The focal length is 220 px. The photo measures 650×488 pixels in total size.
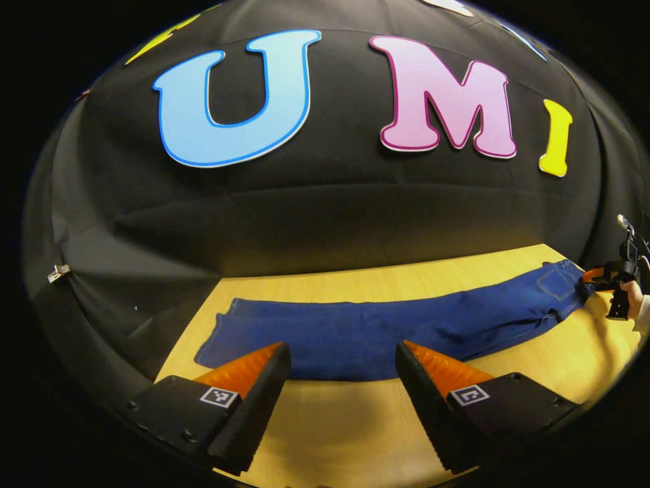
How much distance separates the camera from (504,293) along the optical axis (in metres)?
0.339

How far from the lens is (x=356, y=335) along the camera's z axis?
339mm

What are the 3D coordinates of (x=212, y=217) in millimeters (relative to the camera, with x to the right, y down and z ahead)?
(-234, -61, 403)

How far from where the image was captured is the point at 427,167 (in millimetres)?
344

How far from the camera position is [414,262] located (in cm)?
51.7

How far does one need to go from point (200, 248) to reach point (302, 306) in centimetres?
28.6

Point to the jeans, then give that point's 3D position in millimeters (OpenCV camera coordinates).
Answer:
(384,325), at (103, 165, 349)

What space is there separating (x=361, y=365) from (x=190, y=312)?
0.504 metres

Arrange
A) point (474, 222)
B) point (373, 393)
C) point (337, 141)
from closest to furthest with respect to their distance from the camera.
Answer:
point (373, 393), point (337, 141), point (474, 222)

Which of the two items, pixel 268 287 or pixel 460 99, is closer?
pixel 460 99

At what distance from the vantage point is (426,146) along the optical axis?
1.034 feet

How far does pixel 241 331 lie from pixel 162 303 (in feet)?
1.058

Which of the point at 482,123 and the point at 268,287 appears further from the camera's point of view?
the point at 268,287

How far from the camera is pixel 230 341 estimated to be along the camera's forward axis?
34.2cm

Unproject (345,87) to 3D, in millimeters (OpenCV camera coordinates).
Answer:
(25, -282, 257)

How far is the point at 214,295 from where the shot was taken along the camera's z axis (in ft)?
1.611

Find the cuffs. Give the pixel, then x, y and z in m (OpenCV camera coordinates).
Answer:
(218,335), at (-0.216, 0.203, 0.357)

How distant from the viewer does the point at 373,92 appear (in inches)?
10.29

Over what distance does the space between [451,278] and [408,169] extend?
31.0cm
